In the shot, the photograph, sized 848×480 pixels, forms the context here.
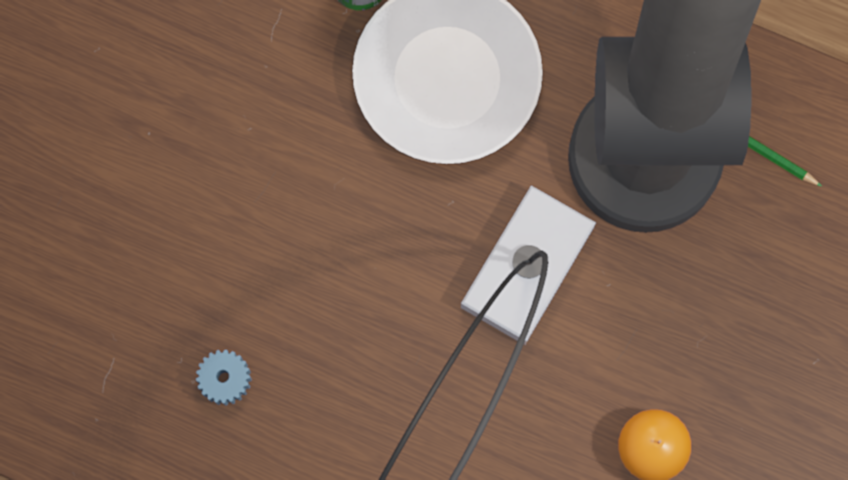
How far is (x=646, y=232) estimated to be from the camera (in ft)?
5.787

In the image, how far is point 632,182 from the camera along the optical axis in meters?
1.713

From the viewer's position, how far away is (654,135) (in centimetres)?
154.7

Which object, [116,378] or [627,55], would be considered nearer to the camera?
[627,55]

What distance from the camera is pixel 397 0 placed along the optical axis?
1.789 meters

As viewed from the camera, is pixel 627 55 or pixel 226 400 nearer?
pixel 627 55

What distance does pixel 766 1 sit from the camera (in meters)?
2.707

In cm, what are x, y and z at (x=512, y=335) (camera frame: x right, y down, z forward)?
(7.9, 8.5, 173.7)

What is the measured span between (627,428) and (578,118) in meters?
0.284

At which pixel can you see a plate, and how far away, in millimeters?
(447, 76), 1794 millimeters

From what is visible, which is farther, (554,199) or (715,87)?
(554,199)

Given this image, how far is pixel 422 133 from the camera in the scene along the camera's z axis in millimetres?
1778

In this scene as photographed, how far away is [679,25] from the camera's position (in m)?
1.371

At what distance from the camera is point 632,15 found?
1.810 meters

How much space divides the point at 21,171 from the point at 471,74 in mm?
422

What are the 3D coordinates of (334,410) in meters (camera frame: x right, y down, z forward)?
(-0.080, 0.152, 1.737)

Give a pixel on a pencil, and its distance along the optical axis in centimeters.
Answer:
(781, 161), 177.3 centimeters

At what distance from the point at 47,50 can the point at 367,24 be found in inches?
11.76

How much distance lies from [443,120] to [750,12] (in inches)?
18.80
